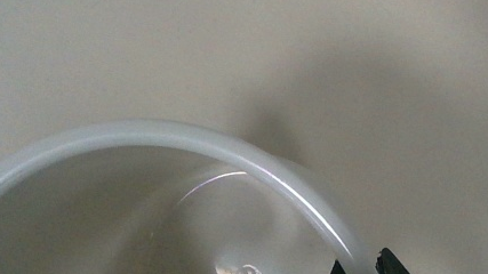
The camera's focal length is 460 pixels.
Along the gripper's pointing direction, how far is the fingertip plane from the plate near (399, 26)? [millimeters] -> 129 millimeters more.
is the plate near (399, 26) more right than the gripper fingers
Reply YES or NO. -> YES
